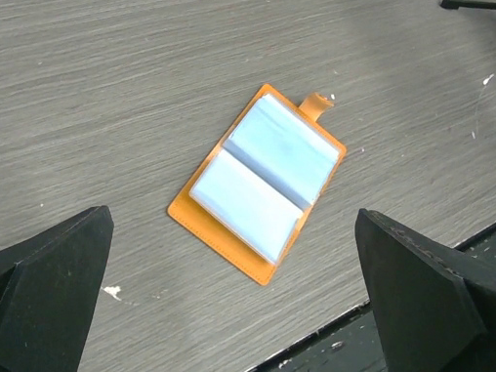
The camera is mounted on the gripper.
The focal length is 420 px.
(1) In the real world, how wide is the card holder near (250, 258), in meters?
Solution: 0.101 meters
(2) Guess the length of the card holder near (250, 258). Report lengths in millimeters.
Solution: 170 millimeters
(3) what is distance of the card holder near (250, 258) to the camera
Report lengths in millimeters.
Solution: 352 millimeters
